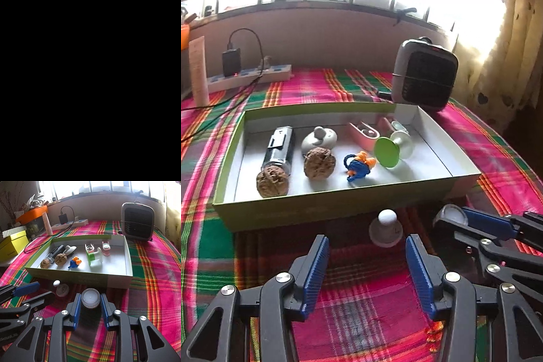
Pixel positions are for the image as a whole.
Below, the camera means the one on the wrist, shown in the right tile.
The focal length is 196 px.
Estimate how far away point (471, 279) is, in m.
0.136
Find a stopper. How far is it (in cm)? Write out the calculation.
Location: (385, 230)
Edge pixels: (369, 237), (399, 222)
Span in pixels = √((399 − 369)² + (237 − 222)²) = 34 px
Actual span ≈ 2.5 cm
Distance = focal length × actual span / span in pixels = 196 × 2.5 / 34 = 14.4 cm
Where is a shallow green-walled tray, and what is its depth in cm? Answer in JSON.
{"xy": [310, 208], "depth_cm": 13.8}
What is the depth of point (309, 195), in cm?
12.6
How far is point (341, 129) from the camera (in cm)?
24.6
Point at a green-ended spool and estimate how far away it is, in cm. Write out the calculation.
Location: (392, 150)
Edge pixels: (374, 143), (398, 162)
Span in pixels = √((398 − 374)² + (162 − 143)²) = 31 px
Actual span ≈ 3.2 cm
Distance = focal length × actual span / span in pixels = 196 × 3.2 / 31 = 20.2 cm
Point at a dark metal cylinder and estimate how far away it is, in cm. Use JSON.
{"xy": [279, 148], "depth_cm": 17.0}
